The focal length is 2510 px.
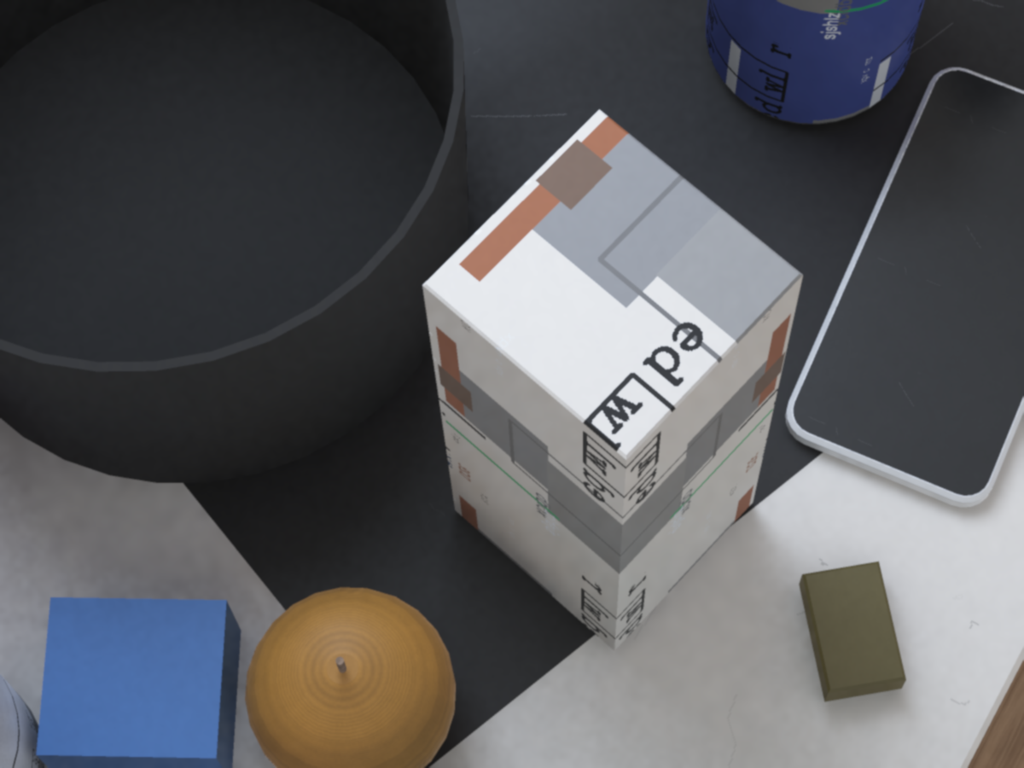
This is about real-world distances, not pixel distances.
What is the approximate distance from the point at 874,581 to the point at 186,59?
1.014 feet

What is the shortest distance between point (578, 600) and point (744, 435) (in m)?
0.094

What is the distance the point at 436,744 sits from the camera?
2.565 ft

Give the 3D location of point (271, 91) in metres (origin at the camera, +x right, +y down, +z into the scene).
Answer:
(-0.086, -0.105, 0.897)

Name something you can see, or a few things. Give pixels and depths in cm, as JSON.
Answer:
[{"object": "block", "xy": [139, 683], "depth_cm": 78.9}]

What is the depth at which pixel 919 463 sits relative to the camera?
33.01 inches

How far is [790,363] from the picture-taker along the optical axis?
0.861 metres

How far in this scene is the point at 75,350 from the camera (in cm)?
86.4

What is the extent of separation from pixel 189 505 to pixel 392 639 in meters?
0.112

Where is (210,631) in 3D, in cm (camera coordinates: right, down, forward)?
(-9.6, 7.8, 79.4)

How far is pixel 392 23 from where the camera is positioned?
0.877m

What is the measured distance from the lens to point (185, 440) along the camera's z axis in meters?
0.806

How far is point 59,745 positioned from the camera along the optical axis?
78.3 cm

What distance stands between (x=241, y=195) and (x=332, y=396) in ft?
0.343

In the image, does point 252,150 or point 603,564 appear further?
point 252,150

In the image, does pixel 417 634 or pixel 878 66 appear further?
pixel 878 66

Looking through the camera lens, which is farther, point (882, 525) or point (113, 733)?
point (882, 525)

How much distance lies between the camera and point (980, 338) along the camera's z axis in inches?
33.61
